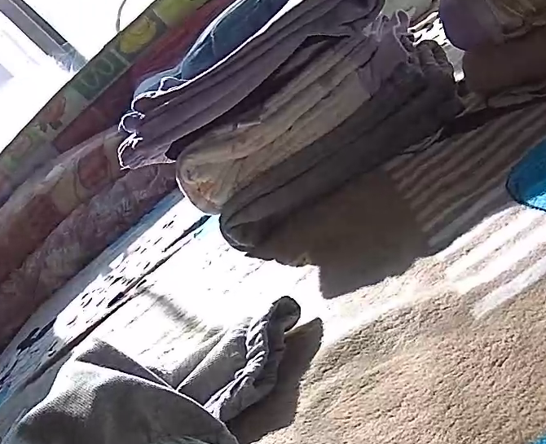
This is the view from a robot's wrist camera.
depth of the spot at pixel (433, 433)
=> Roughly 20.8 cm from the viewpoint.
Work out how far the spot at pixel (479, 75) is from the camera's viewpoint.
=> The camera is 44.5 cm from the spot at pixel (479, 75).
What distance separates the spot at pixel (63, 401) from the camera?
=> Looks like 27.1 cm.
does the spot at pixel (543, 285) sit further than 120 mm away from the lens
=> yes
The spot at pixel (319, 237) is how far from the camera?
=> Its depth is about 46.7 cm.
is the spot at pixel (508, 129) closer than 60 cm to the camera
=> yes
